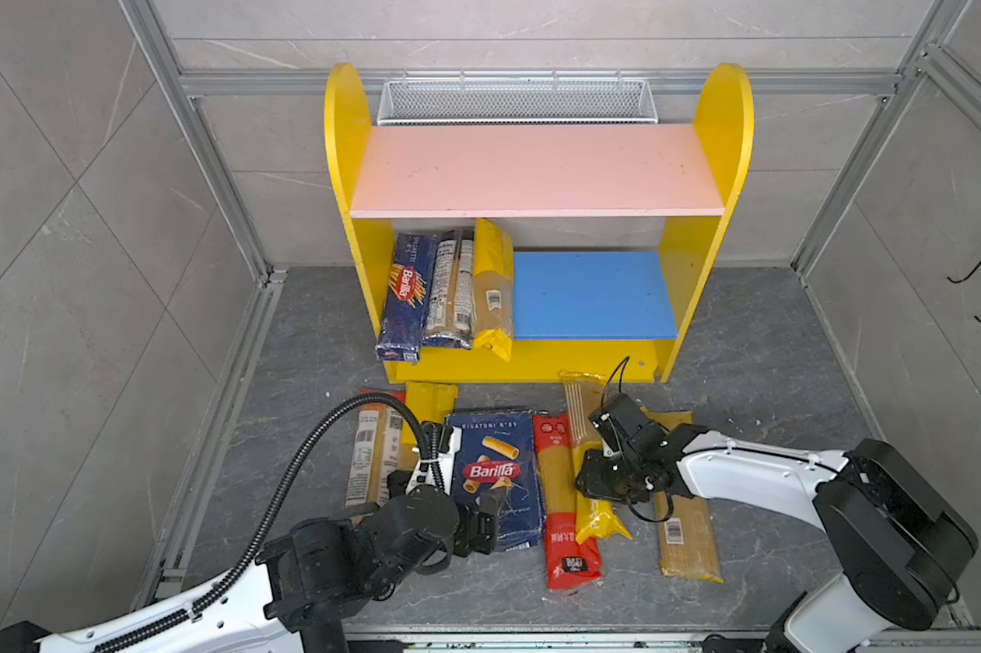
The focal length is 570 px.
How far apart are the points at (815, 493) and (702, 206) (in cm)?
38.6
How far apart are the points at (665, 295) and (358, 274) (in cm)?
52.5
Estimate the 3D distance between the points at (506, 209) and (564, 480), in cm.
43.5
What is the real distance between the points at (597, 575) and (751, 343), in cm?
55.3
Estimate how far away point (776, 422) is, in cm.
99.3
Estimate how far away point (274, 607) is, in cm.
47.5
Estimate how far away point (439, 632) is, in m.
0.802
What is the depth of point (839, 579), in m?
0.522
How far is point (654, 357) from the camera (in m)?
1.066
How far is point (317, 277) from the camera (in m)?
1.217
